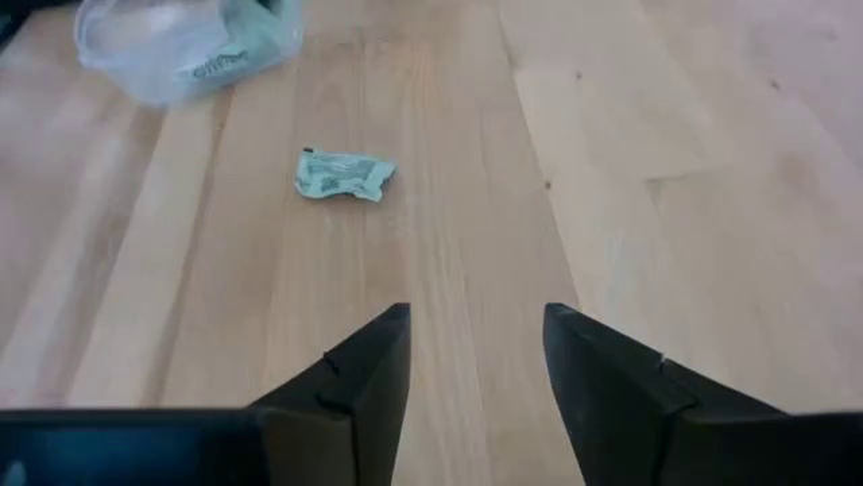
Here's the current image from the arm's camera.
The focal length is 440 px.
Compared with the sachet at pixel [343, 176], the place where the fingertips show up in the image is lower.
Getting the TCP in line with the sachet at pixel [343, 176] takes 0.060 m left and 0.007 m up.
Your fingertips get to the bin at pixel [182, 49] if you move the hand 0.189 m left, 0.078 m up and 0.239 m forward.
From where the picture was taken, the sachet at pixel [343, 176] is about 0.238 m away.
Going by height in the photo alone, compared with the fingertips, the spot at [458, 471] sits lower.
